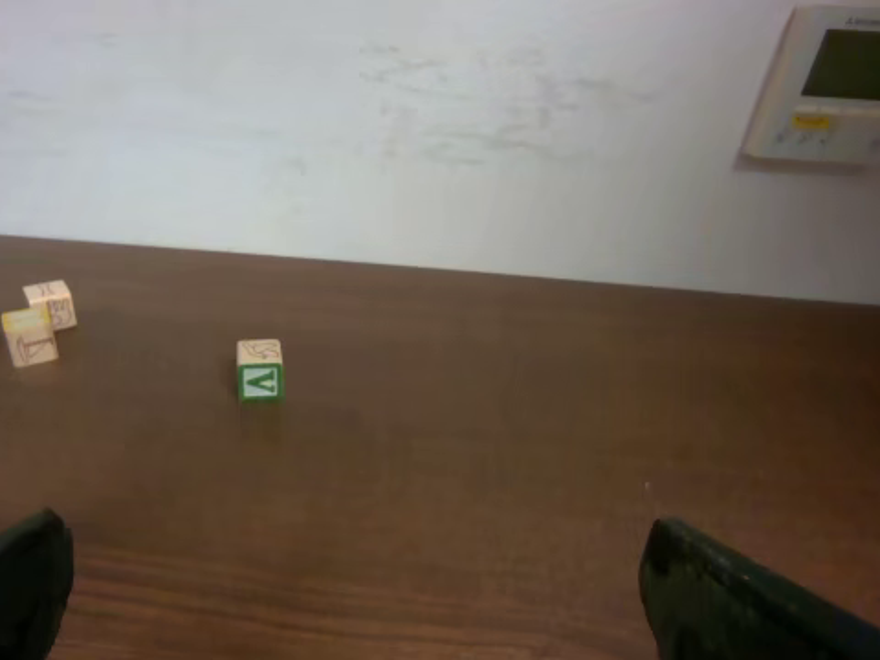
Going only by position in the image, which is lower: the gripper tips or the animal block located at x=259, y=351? The gripper tips.
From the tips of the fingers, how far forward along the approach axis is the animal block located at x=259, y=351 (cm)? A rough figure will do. 29cm.
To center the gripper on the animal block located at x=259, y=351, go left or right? Left.
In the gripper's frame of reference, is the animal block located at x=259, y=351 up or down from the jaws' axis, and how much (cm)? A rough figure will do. Down by 11cm.
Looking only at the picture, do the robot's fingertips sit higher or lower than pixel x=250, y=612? Higher.
